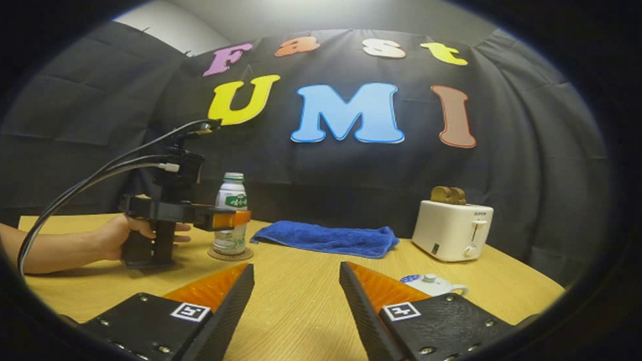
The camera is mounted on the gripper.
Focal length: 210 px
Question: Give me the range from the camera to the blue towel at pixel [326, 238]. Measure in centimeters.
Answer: Approx. 49.1 centimeters

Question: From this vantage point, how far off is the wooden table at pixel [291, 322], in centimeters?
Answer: Approx. 17.2 centimeters

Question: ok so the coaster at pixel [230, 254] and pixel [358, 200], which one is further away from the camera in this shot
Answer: Pixel [358, 200]

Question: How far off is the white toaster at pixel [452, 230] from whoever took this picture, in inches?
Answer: Approx. 14.9 inches

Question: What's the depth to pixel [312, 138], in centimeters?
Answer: Approx. 67.7 centimeters

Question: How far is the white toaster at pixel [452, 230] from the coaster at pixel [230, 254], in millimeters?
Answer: Approx. 449 millimeters

